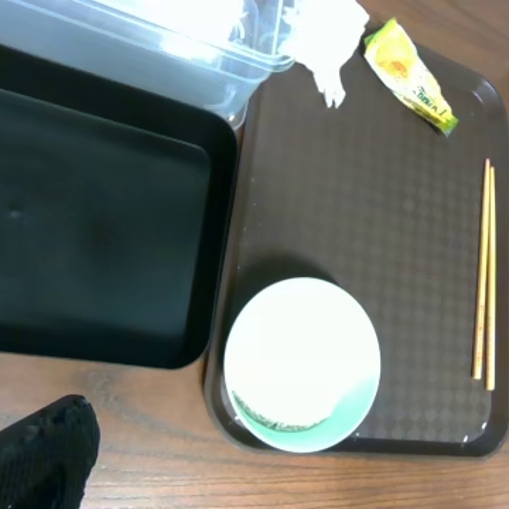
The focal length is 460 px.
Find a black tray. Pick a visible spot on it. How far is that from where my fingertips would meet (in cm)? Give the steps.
Where the fingertips would meet: at (305, 416), depth ≈ 9.5 cm
Black tray: at (43, 177), depth ≈ 31.4 cm
Ahead = object depth − fingertip depth = 31.4 − 9.5 = 21.9 cm
Right of the fingertips ≈ -18.3 cm
Down from the fingertips ≈ -8.7 cm
Distance = √(ahead² + right² + down²) = √(21.9² + (-18.3)² + (-8.7)²) = 29.8 cm
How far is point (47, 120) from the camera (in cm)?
32.3
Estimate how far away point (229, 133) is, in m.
0.344
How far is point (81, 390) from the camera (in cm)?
29.9
